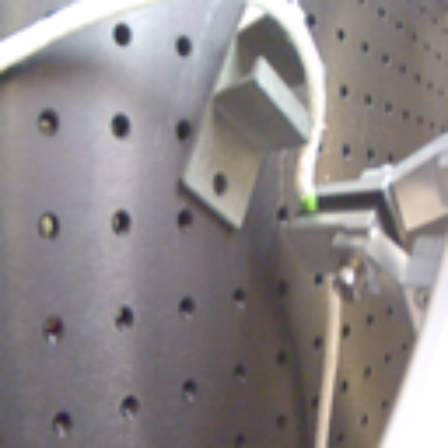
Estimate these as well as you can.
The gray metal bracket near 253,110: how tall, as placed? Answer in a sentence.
The gray metal bracket near 253,110 rises 0.029 m from the table.
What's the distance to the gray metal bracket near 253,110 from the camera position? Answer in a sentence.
The camera's distance to the gray metal bracket near 253,110 comes out to 0.130 m.
